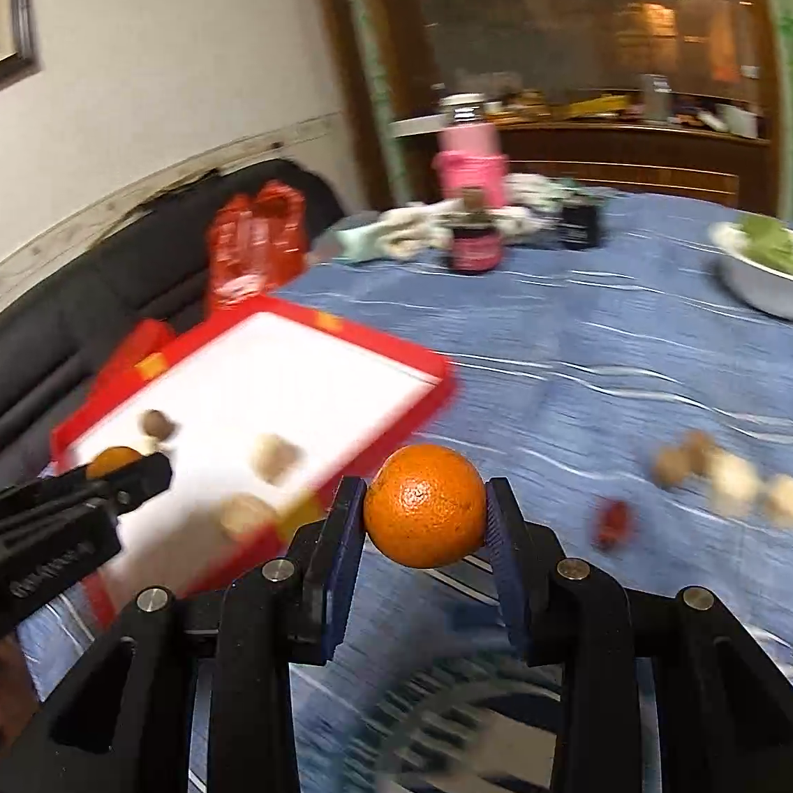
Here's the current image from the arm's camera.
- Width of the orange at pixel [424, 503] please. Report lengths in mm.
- 30 millimeters
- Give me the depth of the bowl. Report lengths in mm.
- 259 millimeters
